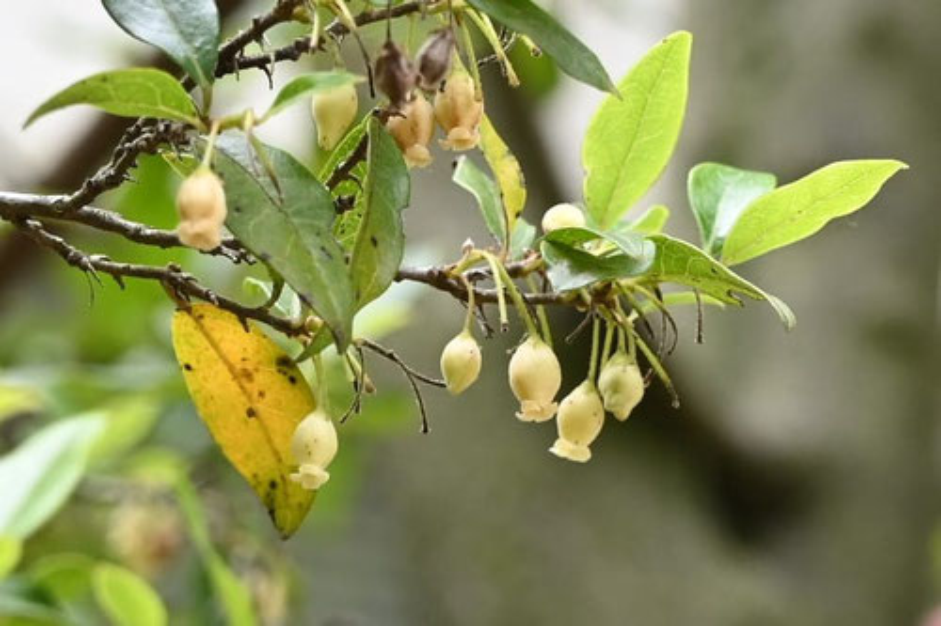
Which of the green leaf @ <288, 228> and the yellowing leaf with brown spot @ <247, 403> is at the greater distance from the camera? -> yellowing leaf with brown spot
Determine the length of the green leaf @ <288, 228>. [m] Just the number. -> 0.026
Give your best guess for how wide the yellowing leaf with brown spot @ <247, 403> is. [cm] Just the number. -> 1.4
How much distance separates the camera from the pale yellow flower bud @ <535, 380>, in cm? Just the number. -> 28.6
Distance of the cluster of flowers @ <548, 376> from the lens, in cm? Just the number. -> 28.6
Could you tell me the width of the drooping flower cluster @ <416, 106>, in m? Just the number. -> 0.013
